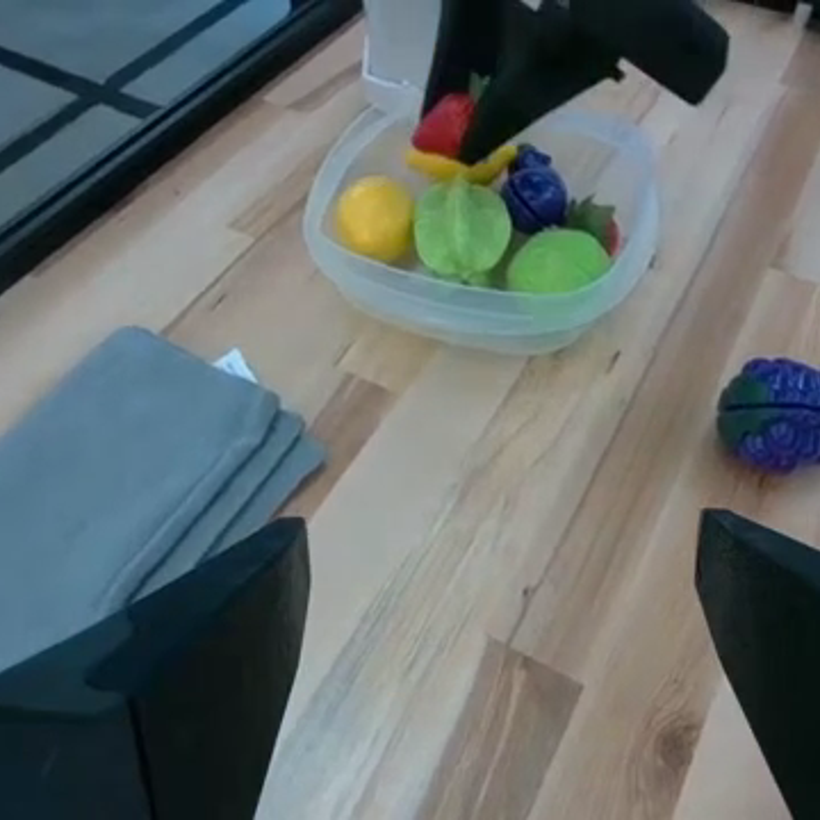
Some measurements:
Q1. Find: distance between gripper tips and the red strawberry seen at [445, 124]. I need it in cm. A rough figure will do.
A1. 29

